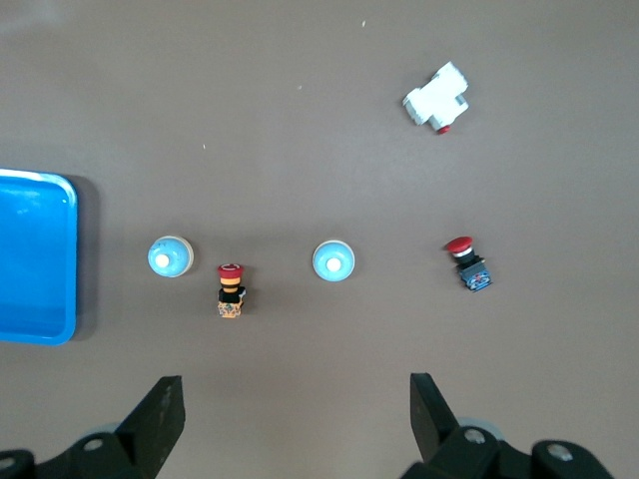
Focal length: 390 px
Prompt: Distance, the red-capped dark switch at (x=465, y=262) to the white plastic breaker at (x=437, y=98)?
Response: 0.242 metres.

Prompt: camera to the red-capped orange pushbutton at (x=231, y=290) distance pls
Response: 0.581 metres.

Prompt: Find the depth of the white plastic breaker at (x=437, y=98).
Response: 0.531 metres.

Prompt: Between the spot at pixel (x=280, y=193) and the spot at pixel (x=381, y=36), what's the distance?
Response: 0.271 metres.

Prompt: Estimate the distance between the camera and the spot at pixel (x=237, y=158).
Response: 0.582 metres.

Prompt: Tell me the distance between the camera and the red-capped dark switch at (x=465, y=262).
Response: 0.579 metres.

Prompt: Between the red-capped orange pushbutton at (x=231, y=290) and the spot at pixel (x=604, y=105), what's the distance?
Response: 0.614 metres.

